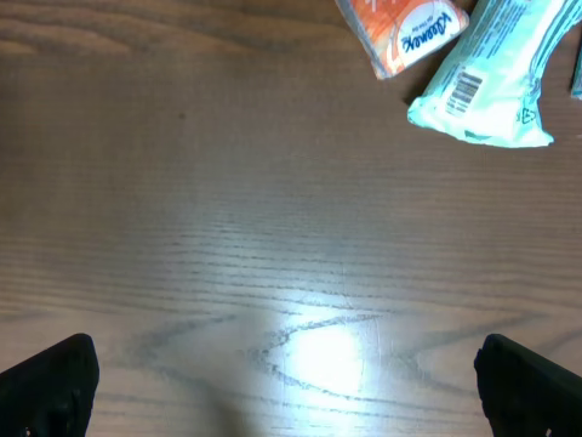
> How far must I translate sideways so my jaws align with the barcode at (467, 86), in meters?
0.102 m right, approximately.
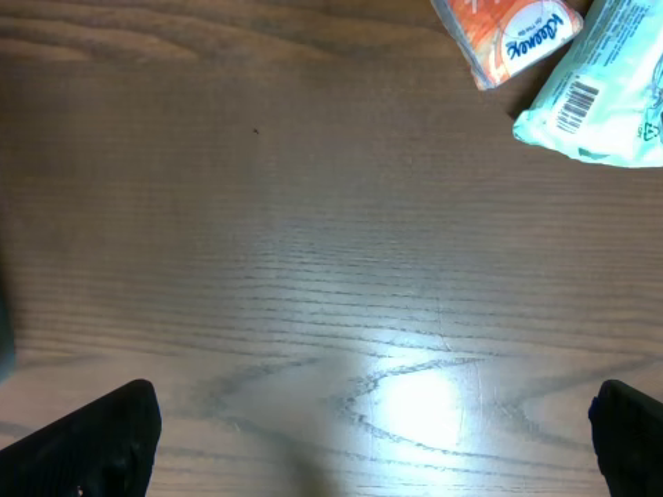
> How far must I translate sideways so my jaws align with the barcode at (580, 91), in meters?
0.102 m right, approximately.
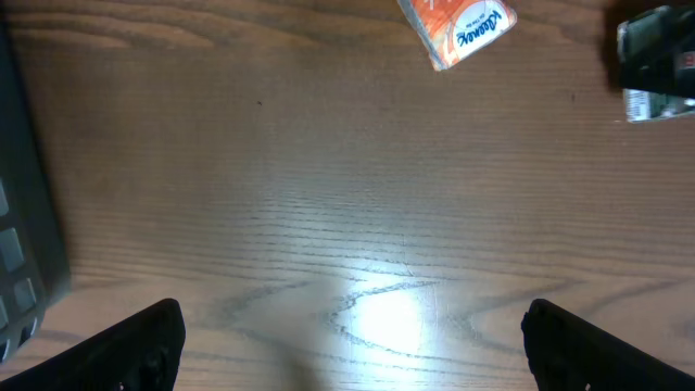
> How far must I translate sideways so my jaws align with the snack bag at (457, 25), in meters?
0.066 m right, approximately.
